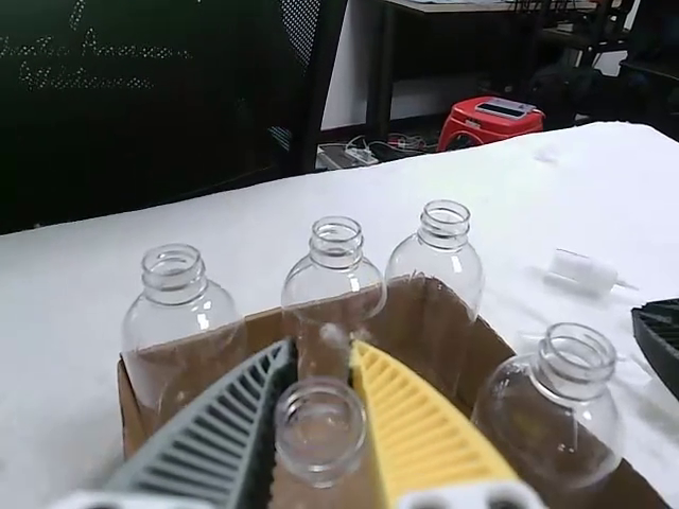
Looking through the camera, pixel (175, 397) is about 0.175 metres away.
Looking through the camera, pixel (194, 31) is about 0.441 metres away.
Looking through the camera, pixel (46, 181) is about 0.492 metres away.
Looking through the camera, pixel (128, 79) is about 0.447 metres away.
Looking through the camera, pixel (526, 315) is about 0.307 metres away.
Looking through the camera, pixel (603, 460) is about 0.135 metres away.
